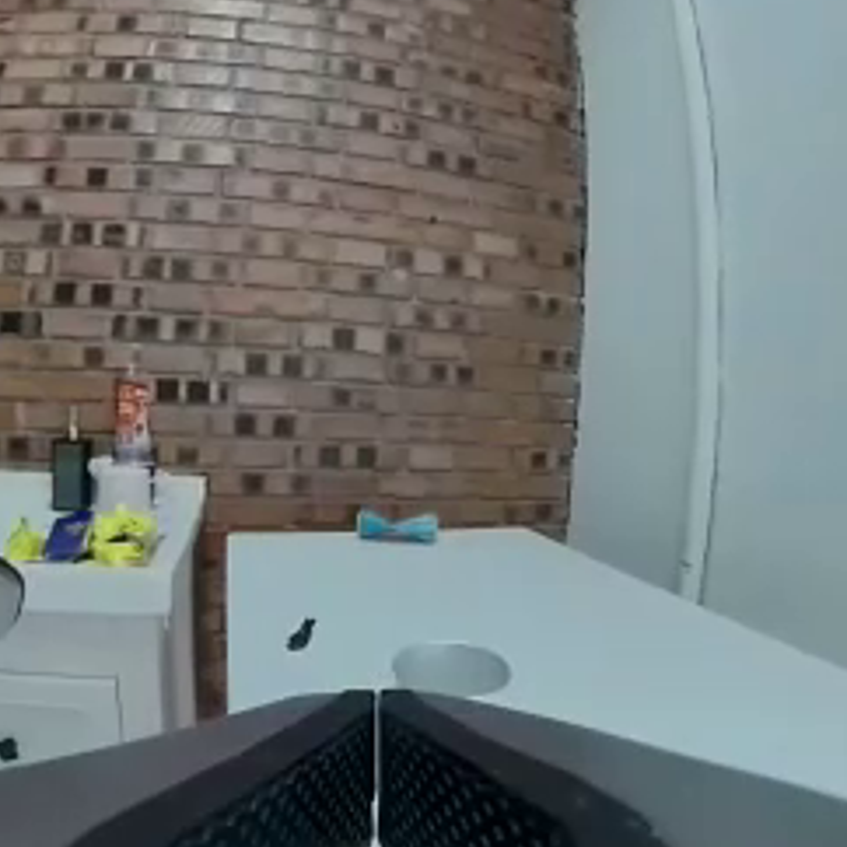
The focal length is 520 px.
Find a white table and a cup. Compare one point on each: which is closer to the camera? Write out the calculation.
White table: pixel (736, 666), depth ≈ 45.7 cm
Cup: pixel (453, 666), depth ≈ 33.2 cm
Comparison: 33.2 < 45.7
Answer: cup
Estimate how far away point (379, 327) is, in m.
1.095
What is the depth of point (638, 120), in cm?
99.3
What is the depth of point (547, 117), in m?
1.162
